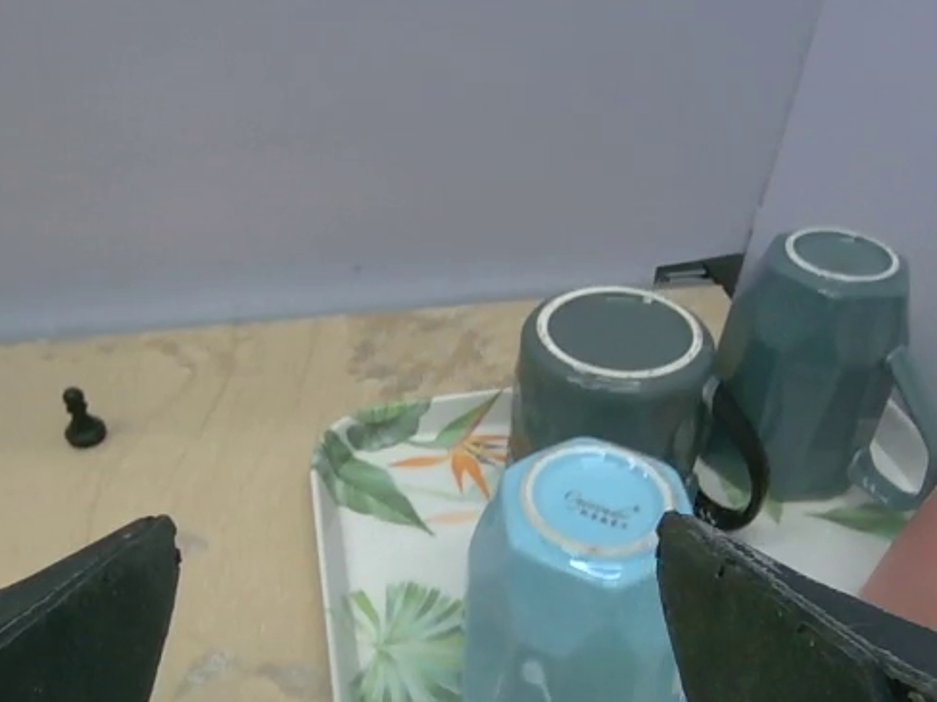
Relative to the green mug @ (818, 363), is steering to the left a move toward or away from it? away from
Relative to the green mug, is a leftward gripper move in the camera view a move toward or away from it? away from
